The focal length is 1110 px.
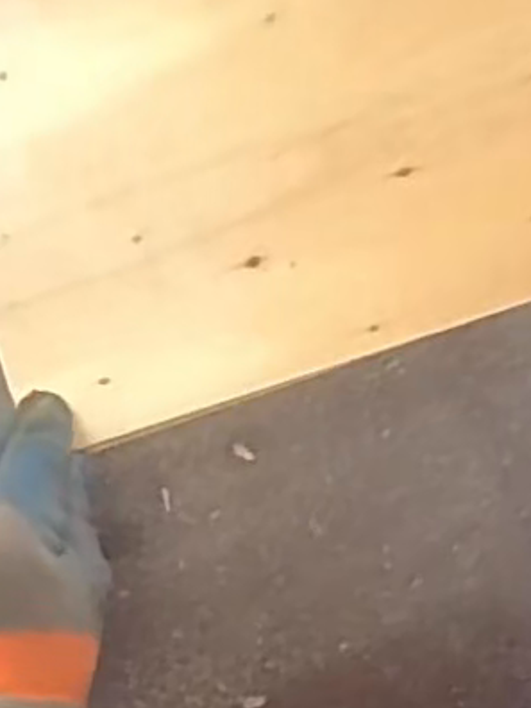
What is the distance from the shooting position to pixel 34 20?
51.1cm

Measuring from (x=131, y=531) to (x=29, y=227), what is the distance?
5.78 inches

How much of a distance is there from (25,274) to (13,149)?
56 millimetres

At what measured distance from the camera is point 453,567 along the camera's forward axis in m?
0.517

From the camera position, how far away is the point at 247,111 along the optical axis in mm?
499

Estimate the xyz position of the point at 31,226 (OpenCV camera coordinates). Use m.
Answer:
(-0.104, -0.056, 0.504)

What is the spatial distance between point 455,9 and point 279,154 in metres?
0.097

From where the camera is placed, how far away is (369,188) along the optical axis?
49.3cm

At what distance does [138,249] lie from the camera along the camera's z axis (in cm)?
49.9

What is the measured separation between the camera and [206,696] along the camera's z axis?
1.713ft

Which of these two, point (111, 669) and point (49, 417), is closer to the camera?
point (49, 417)

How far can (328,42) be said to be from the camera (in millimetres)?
496

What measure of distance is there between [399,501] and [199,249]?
0.490 ft

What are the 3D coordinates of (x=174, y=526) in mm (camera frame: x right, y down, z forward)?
(-43, 82, 521)

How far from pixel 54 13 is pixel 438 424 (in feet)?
0.829

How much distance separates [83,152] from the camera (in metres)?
0.506

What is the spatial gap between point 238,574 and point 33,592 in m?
0.133

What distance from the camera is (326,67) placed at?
0.495 metres

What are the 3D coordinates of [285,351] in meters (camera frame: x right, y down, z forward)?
(0.009, -0.001, 0.492)
